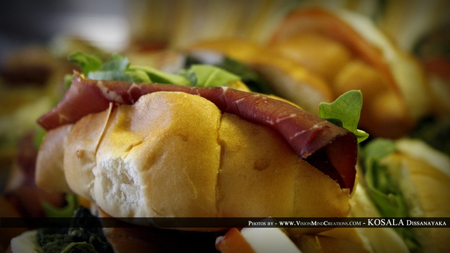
Checking: how far is the sandwich near x=194, y=149 from my camera right now, in millimetres?
186 millimetres

camera to the bresaola slice near x=230, y=100 distance pls
(in millimetres)
196 millimetres

Find the depth of the spot at pixel x=102, y=163. (in millimetres)
195 millimetres

Depth-wise, which is further back, the spot at pixel x=376, y=195 or the spot at pixel x=302, y=212?
the spot at pixel x=376, y=195

